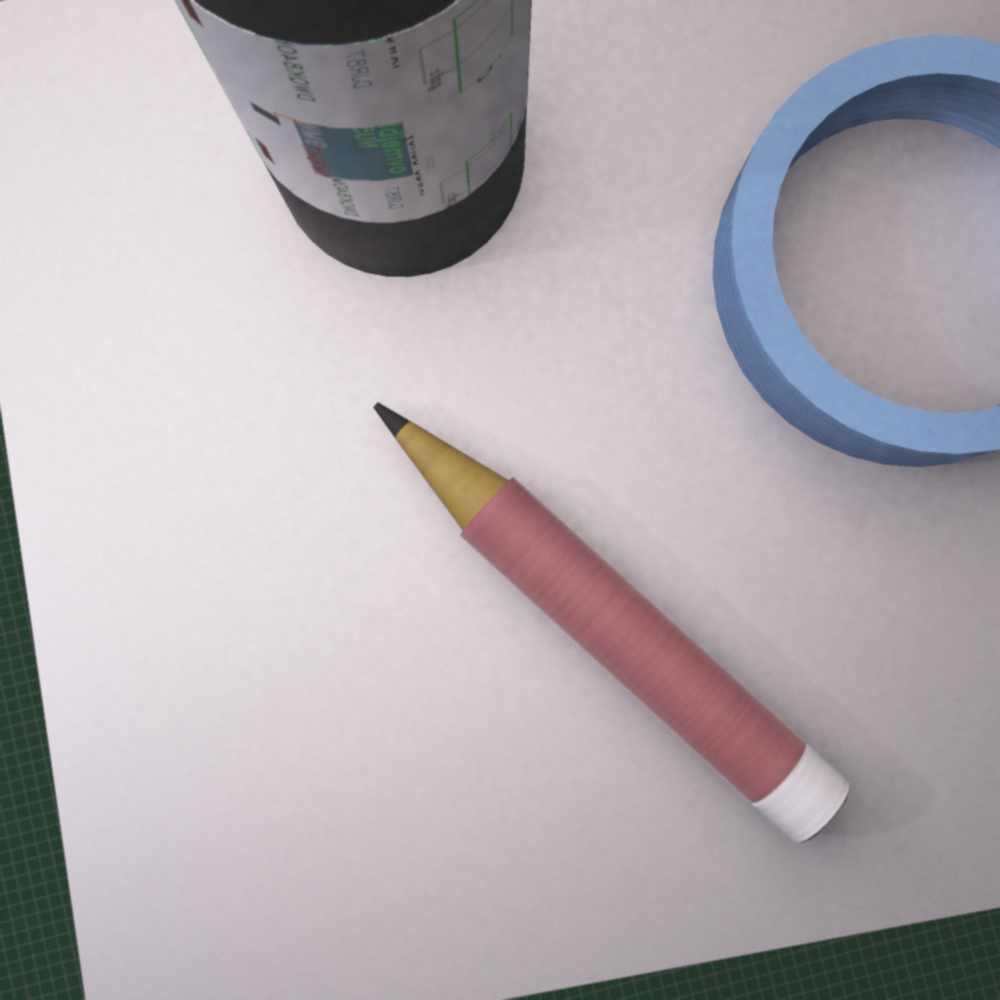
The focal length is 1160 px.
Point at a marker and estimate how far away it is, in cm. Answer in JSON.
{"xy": [630, 637], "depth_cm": 25.1}
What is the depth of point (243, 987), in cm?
26.2
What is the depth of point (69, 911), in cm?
149.7
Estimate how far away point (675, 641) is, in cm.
25.3
